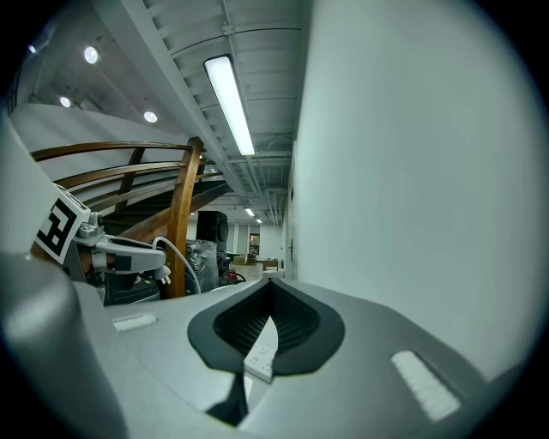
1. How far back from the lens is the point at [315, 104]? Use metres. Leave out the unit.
0.52
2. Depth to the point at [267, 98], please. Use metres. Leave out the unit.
1.08
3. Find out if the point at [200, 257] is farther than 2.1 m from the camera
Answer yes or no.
no
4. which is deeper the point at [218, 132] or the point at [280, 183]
point at [280, 183]
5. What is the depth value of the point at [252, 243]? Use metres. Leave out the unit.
4.28
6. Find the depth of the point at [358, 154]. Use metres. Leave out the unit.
0.25
